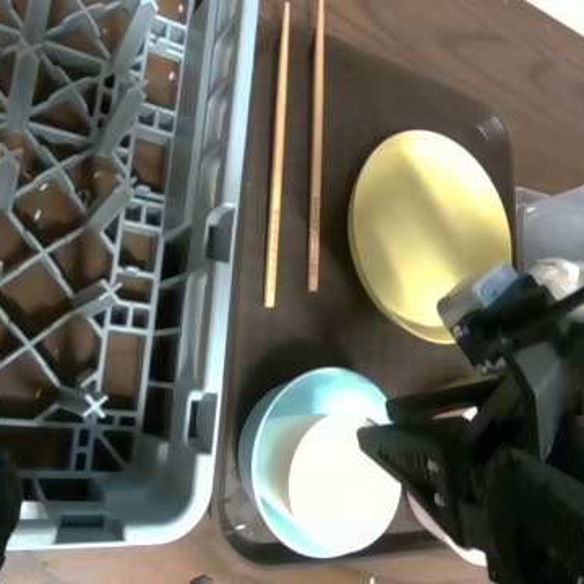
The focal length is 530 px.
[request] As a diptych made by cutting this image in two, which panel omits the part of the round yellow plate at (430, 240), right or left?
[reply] left
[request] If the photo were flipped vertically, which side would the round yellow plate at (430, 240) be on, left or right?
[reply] right
